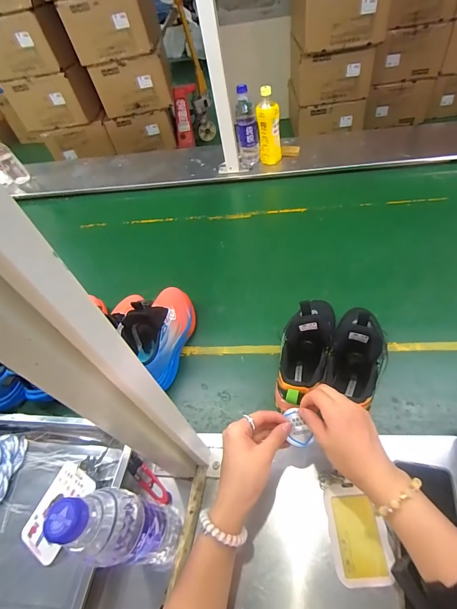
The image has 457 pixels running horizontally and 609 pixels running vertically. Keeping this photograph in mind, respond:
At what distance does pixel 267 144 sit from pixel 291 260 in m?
0.482

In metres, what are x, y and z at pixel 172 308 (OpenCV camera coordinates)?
(-0.111, 0.007, 0.642)

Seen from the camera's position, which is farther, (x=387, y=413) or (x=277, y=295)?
(x=277, y=295)

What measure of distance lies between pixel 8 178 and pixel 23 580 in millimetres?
1328

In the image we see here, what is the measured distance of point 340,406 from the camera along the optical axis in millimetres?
355

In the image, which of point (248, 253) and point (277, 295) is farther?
point (248, 253)

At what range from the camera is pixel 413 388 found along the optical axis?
0.521m

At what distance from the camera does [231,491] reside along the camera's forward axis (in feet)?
1.118

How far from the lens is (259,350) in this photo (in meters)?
0.618

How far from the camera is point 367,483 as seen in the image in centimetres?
32.0

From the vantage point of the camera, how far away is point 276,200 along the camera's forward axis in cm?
103.0

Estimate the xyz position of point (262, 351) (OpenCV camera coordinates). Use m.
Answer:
(0.070, 0.093, 0.614)

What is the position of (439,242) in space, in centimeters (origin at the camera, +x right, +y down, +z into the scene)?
(49.8, -14.7, 69.1)

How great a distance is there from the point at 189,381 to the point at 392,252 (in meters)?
0.538

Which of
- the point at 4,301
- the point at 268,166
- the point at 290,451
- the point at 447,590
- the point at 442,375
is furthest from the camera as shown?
the point at 268,166

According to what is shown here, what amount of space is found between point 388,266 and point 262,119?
0.621m

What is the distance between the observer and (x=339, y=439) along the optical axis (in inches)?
13.42

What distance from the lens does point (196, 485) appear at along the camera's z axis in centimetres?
45.6

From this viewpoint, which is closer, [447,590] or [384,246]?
[447,590]

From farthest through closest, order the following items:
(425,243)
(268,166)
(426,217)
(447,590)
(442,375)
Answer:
(268,166) → (426,217) → (425,243) → (442,375) → (447,590)

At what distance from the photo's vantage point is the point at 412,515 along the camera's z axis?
0.984 feet

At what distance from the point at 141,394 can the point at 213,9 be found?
94.5cm

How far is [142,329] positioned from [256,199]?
660 millimetres
